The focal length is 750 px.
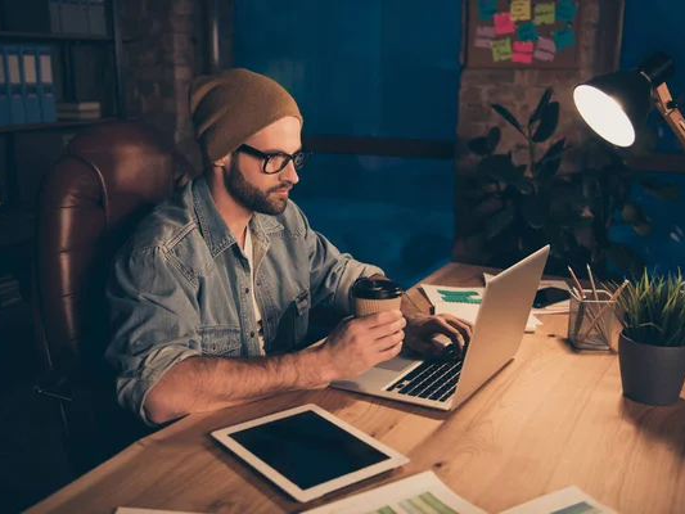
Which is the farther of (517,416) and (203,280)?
(203,280)

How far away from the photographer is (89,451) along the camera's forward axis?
1562 millimetres

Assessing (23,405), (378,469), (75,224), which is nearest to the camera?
(378,469)

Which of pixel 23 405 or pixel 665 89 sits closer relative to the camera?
pixel 665 89

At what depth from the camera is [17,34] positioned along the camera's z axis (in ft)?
11.0

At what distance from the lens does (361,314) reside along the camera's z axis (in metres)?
1.40

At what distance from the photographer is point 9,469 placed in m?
2.61

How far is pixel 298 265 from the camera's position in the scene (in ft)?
6.09

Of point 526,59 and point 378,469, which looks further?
point 526,59

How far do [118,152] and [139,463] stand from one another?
0.74 meters

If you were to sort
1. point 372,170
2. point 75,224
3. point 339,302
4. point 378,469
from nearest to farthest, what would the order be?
point 378,469, point 75,224, point 339,302, point 372,170

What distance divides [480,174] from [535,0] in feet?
2.48

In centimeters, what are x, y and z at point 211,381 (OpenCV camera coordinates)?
(-23, 21, 129)

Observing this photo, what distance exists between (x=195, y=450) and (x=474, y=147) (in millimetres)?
2289

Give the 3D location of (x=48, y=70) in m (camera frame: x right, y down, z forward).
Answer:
(-1.44, -0.91, 3.66)

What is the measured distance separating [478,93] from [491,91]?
0.19 feet

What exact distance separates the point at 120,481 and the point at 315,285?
96 cm

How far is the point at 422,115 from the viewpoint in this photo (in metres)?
3.62

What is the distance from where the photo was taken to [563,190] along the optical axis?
288 centimetres

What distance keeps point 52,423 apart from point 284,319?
63.4 inches

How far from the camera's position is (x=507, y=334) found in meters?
1.41

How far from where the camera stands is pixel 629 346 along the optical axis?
1338 mm

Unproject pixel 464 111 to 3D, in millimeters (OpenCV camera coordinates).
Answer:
(553, -661, 3371)
